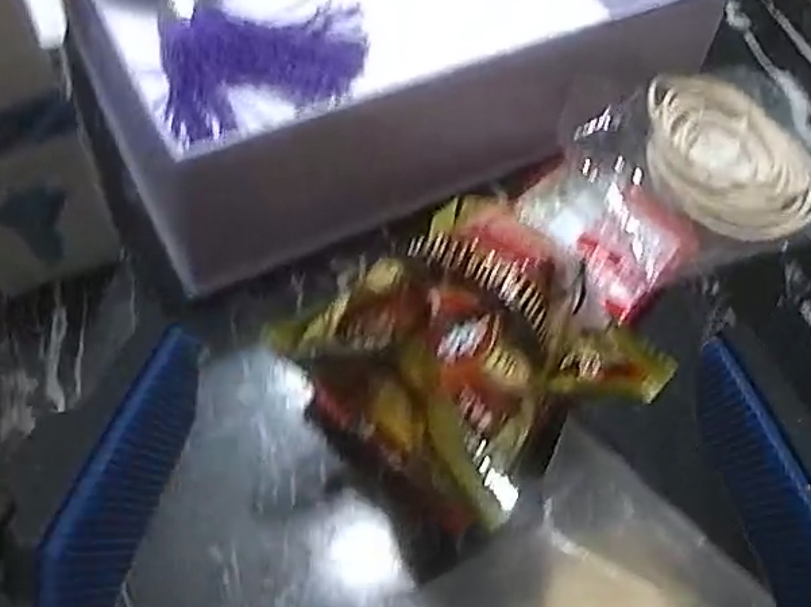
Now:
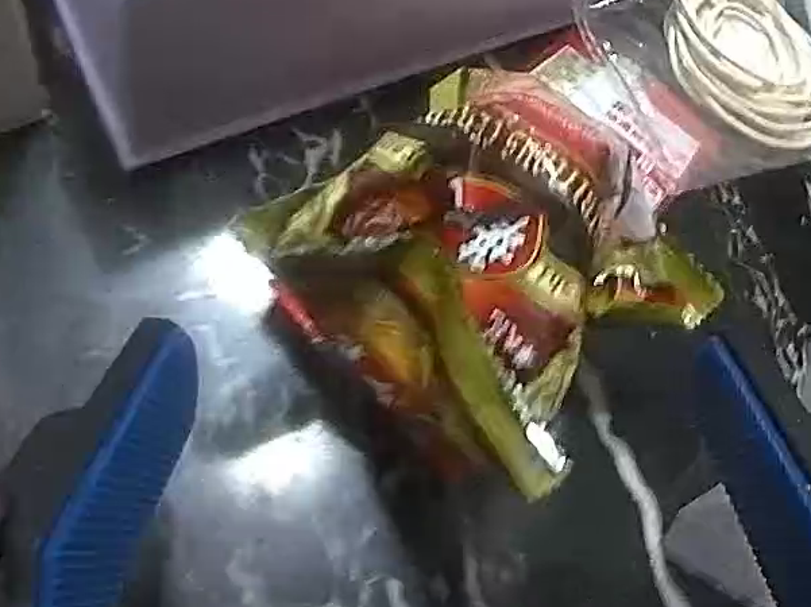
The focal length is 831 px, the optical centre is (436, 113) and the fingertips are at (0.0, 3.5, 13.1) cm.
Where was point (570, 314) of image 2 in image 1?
[518, 390]
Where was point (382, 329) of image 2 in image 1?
[389, 412]
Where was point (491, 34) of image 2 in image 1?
[498, 163]
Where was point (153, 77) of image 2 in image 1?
[207, 225]
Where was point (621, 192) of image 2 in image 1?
[577, 293]
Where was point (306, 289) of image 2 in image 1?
[333, 384]
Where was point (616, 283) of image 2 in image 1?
[579, 365]
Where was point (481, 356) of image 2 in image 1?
[455, 425]
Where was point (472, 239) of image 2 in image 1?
[446, 338]
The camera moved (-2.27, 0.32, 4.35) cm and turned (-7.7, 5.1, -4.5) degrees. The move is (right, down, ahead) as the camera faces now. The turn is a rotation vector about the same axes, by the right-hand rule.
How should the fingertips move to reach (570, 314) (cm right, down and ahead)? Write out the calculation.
Match in image 1: (518, 390)
Lens distortion: small
With the camera's turn undone = (518, 390) rotated by (7.7, -5.1, 4.5) degrees = (425, 272)
Parallax in x = 425 - 570 = -145 px
Pixels from centre = 425 - 436 = -11 px
Depth = (focal length * move right - pixels from centre * move ahead) / parallax = (831 * (-2.27) - (-11) * 4.35) / (-145) = (-1886.37 - (-47.85)) / (-145) = -1838.52 / (-145) = 12.7 cm
Right of the camera = (x - centre x) * depth / focal length = (570 - 436) * 12.7 / 831 = 2.0 cm
Down from the camera = (y - centre y) * depth / focal length = (314 - 113) * 12.7 / 831 = 3.1 cm
From the fingertips = (right, down, depth) - fingertips = (2.0, 3.1, 12.7) - (0.0, 3.5, 13.1) = (2.0, -0.4, -0.4) cm
Is that point where the fingertips would close? maybe
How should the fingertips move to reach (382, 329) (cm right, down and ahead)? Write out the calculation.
Match in image 1: (389, 412)
Lens distortion: small
With the camera's turn undone = (389, 412) rotated by (7.7, -5.1, 4.5) degrees = (299, 286)
Parallax in x = 299 - 382 = -83 px
Pixels from centre = 299 - 436 = -137 px
Depth = (focal length * move right - pixels from centre * move ahead) / parallax = (831 * (-2.27) - (-137) * 4.35) / (-83) = (-1886.37 - (-595.95)) / (-83) = -1290.42 / (-83) = 15.5 cm
Right of the camera = (x - centre x) * depth / focal length = (382 - 436) * 15.5 / 831 = -1.0 cm
Down from the camera = (y - centre y) * depth / focal length = (329 - 113) * 15.5 / 831 = 4.0 cm
From the fingertips = (right, down, depth) - fingertips = (-1.0, 4.0, 15.5) - (0.0, 3.5, 13.1) = (-1.0, 0.5, 2.4) cm
Is that point where the fingertips would close? no
